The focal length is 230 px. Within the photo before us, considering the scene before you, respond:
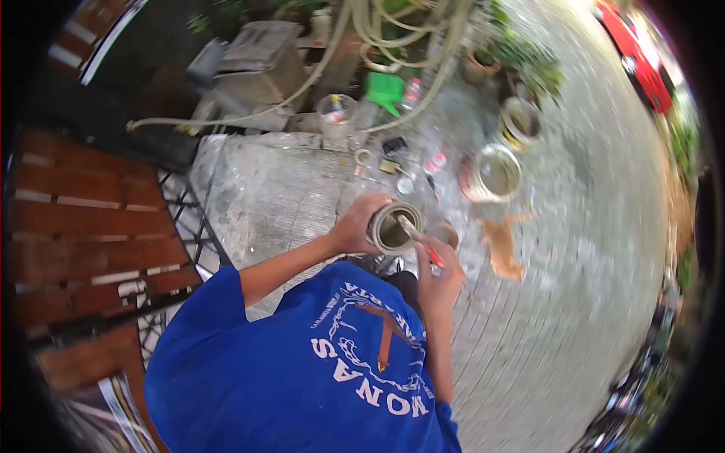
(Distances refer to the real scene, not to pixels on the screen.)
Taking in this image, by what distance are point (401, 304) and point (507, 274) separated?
115.9 cm

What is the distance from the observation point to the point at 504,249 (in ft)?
3.91

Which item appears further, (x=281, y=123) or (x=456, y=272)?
(x=281, y=123)

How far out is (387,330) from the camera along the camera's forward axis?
0.33 metres

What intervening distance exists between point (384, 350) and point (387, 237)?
0.27m

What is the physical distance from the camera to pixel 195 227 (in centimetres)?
127.9

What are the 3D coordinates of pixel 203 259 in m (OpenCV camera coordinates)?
(-0.832, 0.179, 1.025)

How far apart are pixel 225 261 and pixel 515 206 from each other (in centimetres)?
208.5

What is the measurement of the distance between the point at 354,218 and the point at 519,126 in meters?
1.47

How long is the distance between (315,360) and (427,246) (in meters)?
0.22

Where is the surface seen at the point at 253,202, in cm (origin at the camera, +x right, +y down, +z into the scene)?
(-73.0, -16.1, 148.5)

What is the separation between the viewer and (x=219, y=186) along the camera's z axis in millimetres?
1411

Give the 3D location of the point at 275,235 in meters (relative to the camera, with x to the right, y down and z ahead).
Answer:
(-0.565, 0.061, 1.493)

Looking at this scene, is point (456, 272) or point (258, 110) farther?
point (258, 110)

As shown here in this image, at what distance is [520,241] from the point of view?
1511mm

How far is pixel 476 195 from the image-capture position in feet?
4.17

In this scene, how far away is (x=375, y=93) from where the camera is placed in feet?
4.61

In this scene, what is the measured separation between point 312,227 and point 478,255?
46.70 inches

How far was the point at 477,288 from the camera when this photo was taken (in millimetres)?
1503

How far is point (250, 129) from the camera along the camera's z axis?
1551 millimetres
